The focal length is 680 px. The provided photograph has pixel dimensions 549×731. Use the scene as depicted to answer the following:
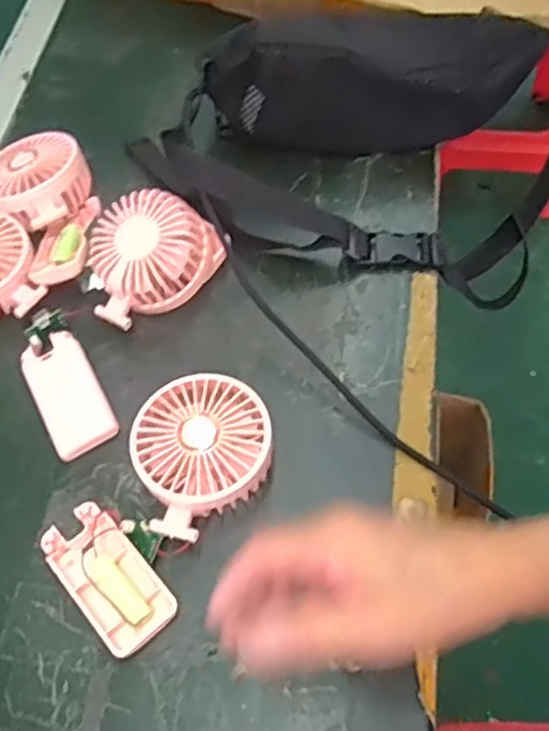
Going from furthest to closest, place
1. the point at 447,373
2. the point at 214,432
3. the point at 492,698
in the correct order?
the point at 447,373, the point at 492,698, the point at 214,432

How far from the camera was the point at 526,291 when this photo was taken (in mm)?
1431

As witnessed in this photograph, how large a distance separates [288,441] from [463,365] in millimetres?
961

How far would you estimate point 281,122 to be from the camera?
22.81 inches

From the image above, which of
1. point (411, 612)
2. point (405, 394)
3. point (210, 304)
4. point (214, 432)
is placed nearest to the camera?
point (411, 612)

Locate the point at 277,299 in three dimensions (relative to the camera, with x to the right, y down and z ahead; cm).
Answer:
(0.2, -5.0, 52.7)

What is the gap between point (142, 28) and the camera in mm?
710

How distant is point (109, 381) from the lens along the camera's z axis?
1.639 feet

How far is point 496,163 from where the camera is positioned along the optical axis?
1.449m

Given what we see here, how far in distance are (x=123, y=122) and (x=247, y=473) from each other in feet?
1.298

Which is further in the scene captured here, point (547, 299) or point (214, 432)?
point (547, 299)

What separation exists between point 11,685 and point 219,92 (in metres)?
0.451

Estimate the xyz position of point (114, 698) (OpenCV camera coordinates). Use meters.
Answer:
(-0.092, 0.193, 0.383)

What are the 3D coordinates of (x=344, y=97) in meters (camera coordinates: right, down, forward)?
(0.058, -0.220, 0.566)

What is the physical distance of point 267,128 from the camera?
22.96 inches

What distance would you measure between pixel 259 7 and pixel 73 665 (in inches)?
24.15

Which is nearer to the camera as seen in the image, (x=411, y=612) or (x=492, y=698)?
(x=411, y=612)

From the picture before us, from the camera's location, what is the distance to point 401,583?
28.1 centimetres

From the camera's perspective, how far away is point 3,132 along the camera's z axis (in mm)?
656

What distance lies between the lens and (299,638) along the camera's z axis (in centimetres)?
28.9

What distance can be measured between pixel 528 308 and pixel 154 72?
0.987 meters

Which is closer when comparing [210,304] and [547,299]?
[210,304]

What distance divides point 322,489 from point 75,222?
0.302 m
